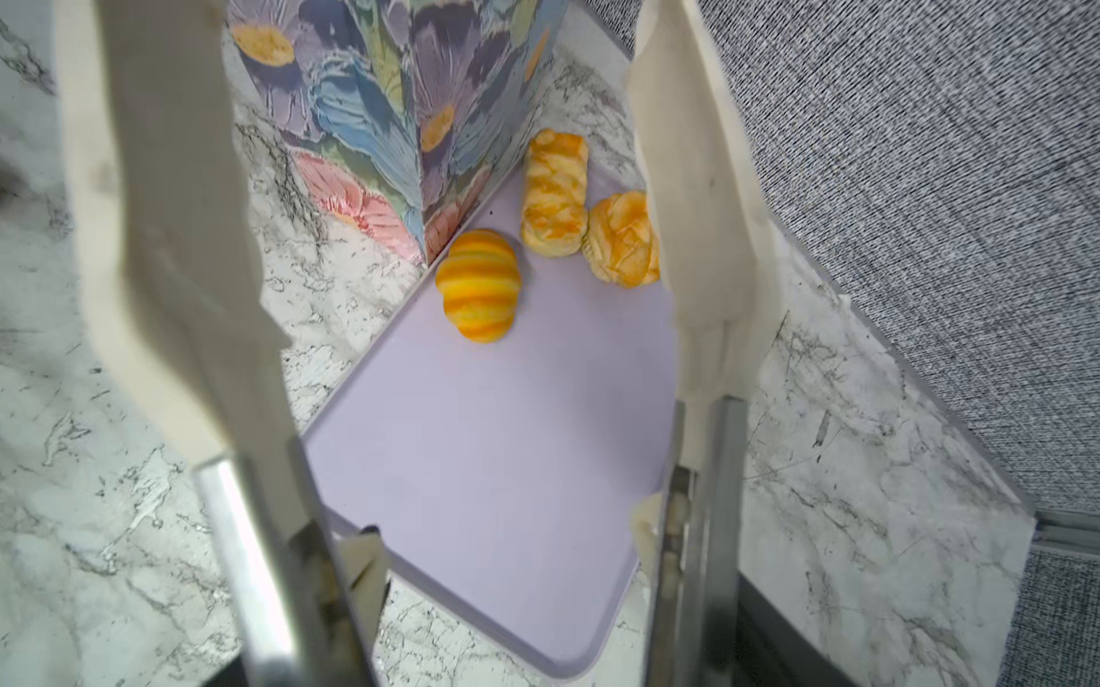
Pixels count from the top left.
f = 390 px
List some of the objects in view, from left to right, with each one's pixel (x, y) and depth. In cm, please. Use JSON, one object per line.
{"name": "floral box", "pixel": [394, 117], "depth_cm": 19.4}
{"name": "yellow striped bread", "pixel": [478, 281], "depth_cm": 29.6}
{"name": "purple tray", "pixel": [503, 481], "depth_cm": 30.7}
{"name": "rectangular toy bread", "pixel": [554, 215], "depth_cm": 33.2}

